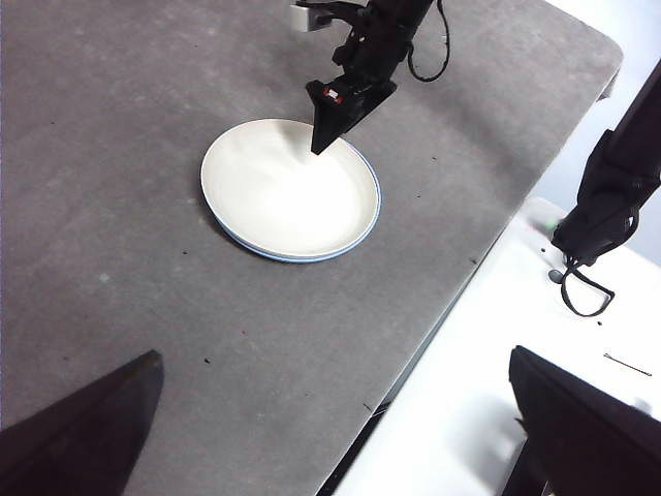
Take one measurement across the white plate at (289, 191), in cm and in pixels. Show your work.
Physical size: about 20.7 cm
Edge pixels: (205, 154), (371, 229)
Apparent size = sqrt((371 - 205)^2 + (229 - 154)^2) = 182 px
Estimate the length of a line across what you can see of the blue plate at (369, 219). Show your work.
Physical size: about 20.6 cm
Edge pixels: (206, 154), (370, 229)
Apparent size = sqrt((370 - 206)^2 + (229 - 154)^2) = 180 px
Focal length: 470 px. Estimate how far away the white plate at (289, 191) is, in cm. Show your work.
Distance = focal length * physical size / apparent size = 470 * 20.7 / 182 = 53.5 cm
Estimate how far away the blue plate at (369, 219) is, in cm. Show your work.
Distance = focal length * physical size / apparent size = 470 * 20.6 / 180 = 53.8 cm
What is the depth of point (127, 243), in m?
0.49
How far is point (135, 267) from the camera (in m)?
0.48
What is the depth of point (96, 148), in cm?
55.2
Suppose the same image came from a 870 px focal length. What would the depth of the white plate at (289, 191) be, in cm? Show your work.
Distance = focal length * physical size / apparent size = 870 * 20.7 / 182 = 99.0 cm
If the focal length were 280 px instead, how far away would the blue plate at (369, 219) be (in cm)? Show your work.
Distance = focal length * physical size / apparent size = 280 * 20.6 / 180 = 32.0 cm
